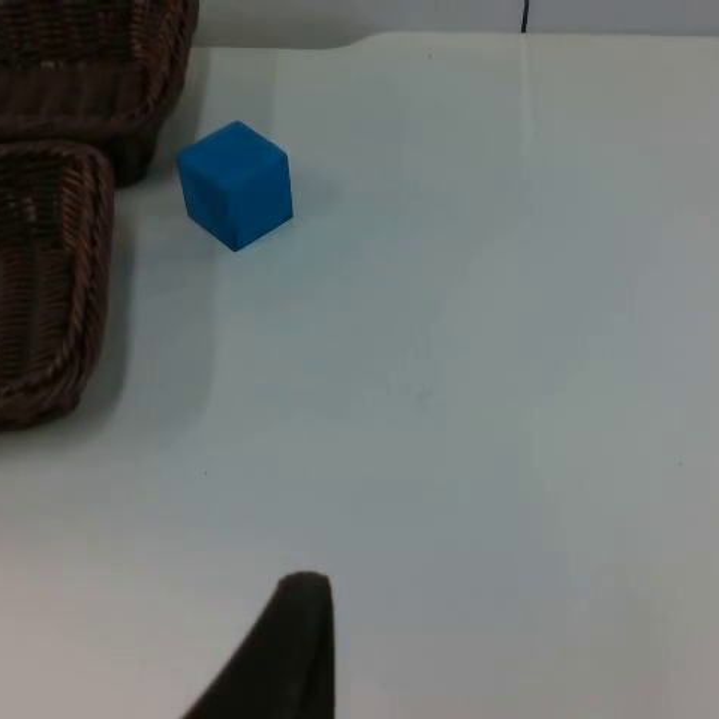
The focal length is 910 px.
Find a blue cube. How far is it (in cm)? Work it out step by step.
Location: (237, 184)
Opposite edges: (209, 134), (266, 234)
Size in the image = sqrt((266 - 209)^2 + (234 - 134)^2) = 115 px
Actual size ≈ 6.9 cm
Depth = focal length * actual size / size in the image = 910 * 6.9 / 115 = 54.6 cm
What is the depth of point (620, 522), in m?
0.442
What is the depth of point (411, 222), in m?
0.586
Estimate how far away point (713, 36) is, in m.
0.723
